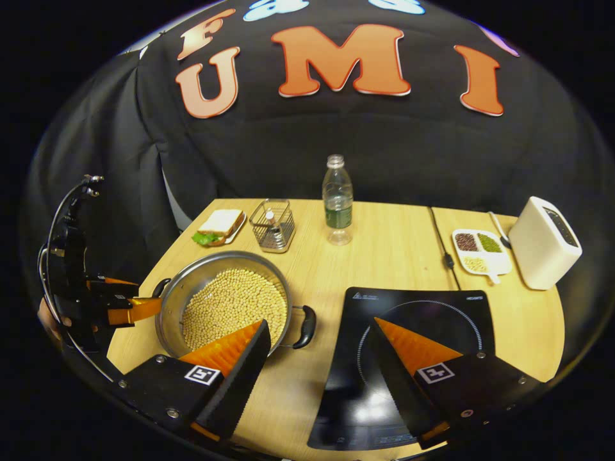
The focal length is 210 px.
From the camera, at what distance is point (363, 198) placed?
70.5 cm

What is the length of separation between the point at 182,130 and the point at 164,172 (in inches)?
9.05

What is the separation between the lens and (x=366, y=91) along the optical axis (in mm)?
435

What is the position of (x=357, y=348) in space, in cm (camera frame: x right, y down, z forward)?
(6.9, 18.9, 23.9)

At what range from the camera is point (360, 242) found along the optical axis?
1.600 feet

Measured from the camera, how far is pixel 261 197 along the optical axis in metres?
0.826

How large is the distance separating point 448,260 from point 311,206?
0.445m

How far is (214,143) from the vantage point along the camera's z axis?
66.8cm

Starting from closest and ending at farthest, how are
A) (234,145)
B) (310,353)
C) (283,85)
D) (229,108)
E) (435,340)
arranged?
1. (435,340)
2. (310,353)
3. (283,85)
4. (229,108)
5. (234,145)

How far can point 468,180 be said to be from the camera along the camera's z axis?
520 mm

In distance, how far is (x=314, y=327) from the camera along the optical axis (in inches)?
10.14

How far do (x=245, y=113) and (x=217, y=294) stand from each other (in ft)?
2.037

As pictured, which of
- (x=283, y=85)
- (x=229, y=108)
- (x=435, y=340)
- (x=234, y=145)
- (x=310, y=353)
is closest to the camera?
(x=435, y=340)

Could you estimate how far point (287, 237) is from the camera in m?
0.508

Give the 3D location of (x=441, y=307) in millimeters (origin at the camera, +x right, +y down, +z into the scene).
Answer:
(218, 144, 264)

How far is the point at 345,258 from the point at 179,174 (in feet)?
2.646

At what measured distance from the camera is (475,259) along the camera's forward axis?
36.3cm

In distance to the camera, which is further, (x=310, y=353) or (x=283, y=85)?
(x=283, y=85)

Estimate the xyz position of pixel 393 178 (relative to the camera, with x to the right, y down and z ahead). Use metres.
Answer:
(0.280, -0.197, 0.617)

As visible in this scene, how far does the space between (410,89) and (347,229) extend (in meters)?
0.491

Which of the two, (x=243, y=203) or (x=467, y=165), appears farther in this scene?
(x=243, y=203)

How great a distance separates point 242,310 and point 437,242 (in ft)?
1.579

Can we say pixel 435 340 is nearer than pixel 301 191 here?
Yes
